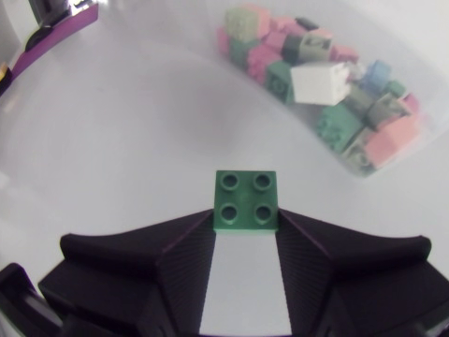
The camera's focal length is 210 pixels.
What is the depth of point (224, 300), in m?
0.118
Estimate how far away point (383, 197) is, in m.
0.159
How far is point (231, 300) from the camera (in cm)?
11.8
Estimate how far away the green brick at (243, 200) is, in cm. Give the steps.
Real size: about 3.0 cm
Edges: (214, 200), (277, 200)
Size in the image = 277 - 214 = 63 px
Depth = focal length * real size / size in the image = 210 * 3.0 / 63 = 10.0 cm
